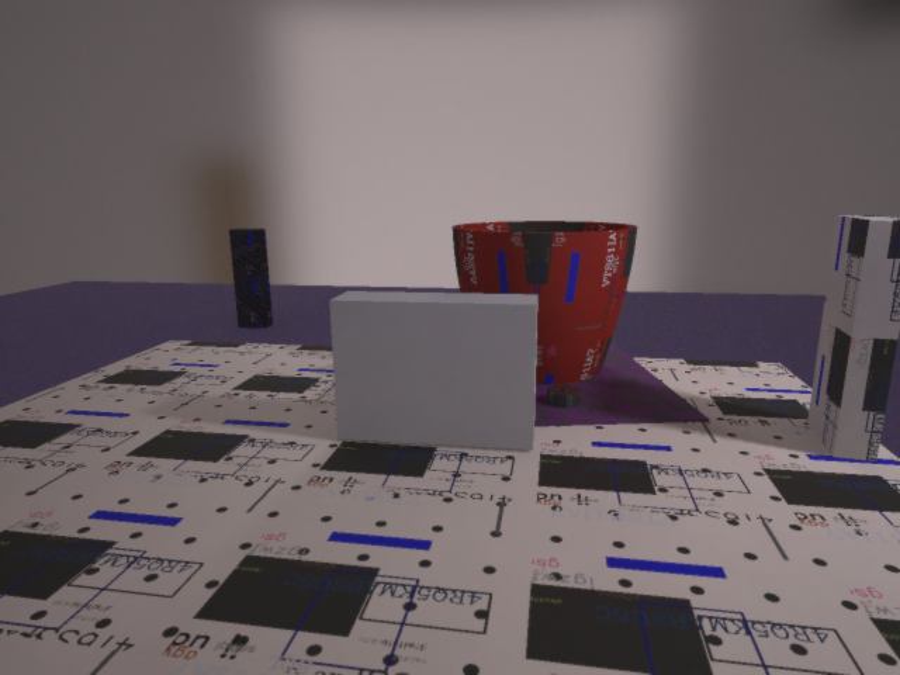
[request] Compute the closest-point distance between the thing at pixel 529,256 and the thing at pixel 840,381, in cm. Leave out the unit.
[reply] 18.6
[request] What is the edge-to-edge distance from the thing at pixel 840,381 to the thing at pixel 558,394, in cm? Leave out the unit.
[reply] 20.7
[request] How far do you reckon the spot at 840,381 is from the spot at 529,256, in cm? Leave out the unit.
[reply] 29.0
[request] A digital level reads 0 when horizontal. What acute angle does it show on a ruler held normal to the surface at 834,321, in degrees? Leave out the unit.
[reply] 0
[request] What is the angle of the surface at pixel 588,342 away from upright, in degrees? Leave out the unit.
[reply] 14
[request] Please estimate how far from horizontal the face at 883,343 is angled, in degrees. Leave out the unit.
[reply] 90
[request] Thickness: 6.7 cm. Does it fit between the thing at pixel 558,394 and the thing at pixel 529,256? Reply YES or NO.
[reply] NO
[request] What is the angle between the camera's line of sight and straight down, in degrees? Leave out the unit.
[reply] 76
